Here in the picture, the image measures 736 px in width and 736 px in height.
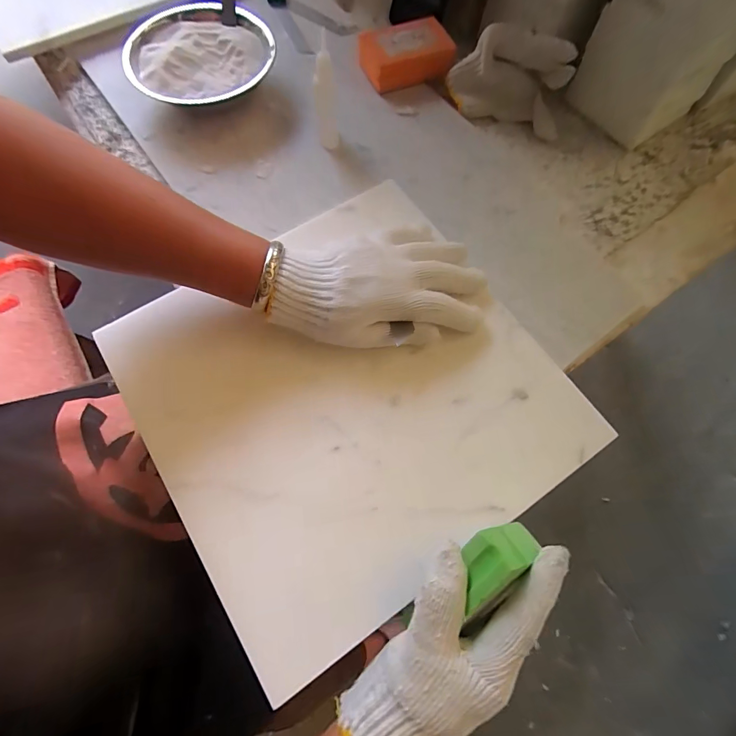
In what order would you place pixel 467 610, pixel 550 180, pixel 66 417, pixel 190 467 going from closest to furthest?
1. pixel 467 610
2. pixel 190 467
3. pixel 66 417
4. pixel 550 180

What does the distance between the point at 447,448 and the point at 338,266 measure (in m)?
0.160

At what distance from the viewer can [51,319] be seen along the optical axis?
538 mm

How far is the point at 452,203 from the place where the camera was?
0.387m

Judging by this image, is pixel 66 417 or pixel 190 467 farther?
pixel 66 417

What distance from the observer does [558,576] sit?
0.233 meters

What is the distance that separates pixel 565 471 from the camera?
0.292 m

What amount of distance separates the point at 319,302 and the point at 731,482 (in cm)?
141.9

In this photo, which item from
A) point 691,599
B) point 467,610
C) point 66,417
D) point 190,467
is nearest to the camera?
point 467,610

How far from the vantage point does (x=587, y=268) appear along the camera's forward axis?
376 mm

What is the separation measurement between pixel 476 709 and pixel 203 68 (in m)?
0.582

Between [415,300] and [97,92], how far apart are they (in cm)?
45.2

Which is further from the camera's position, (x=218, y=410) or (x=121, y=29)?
(x=121, y=29)

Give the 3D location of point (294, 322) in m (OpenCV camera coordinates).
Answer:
(-0.056, -0.035, 0.299)

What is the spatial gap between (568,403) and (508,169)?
10.18 inches

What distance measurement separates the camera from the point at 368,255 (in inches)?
11.61

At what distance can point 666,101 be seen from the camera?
0.386 m

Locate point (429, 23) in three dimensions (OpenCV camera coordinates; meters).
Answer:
(0.069, -0.386, 0.438)

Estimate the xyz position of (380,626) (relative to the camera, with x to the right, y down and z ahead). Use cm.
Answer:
(0.8, 17.0, 25.7)

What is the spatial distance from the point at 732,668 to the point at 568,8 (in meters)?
1.425

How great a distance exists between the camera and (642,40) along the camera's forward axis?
0.370 metres

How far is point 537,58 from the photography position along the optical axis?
397 millimetres

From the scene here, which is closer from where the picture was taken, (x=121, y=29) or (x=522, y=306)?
(x=522, y=306)
